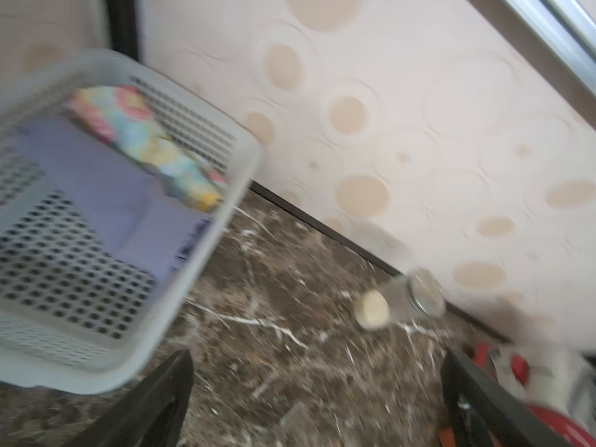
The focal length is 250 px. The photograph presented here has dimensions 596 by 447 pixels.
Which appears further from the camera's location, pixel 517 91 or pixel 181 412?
pixel 517 91

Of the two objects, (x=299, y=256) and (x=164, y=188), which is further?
(x=299, y=256)

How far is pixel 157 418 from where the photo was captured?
3.15 inches

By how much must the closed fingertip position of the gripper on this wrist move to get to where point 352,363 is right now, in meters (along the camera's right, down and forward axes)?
(0.089, 0.177, 0.334)

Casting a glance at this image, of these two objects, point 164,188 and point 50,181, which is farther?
point 50,181

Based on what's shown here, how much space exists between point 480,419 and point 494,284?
606 mm

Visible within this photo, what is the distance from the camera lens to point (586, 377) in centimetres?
39.3

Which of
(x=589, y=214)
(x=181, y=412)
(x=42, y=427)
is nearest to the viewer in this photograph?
(x=181, y=412)

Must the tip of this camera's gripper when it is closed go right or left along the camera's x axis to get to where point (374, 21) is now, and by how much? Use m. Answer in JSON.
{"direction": "right", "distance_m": 0.083}

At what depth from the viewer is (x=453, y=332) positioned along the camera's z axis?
0.563m

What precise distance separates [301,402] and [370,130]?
0.398m

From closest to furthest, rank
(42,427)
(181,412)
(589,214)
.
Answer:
(181,412) → (42,427) → (589,214)

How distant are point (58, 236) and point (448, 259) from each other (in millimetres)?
660

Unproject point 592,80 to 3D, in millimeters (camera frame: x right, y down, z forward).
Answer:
(303, -138, 235)

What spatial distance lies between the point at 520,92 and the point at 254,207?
42.1cm

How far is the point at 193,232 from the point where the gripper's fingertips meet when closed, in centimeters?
24.5

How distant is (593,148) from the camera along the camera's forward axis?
0.963ft

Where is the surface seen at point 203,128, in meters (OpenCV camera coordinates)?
(-0.151, -0.145, 0.420)

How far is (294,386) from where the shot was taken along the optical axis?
0.377 metres

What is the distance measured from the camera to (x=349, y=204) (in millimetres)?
506

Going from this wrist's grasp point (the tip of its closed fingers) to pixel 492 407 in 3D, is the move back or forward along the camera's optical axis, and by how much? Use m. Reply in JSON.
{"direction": "back", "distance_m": 0.030}

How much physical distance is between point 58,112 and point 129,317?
0.256m

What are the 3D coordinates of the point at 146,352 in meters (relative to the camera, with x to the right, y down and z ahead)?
(-0.138, 0.111, 0.242)

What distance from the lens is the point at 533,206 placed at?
37.6 centimetres

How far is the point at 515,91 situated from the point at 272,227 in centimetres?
40.0

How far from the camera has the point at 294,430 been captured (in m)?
0.353

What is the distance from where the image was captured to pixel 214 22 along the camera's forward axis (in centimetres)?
35.1
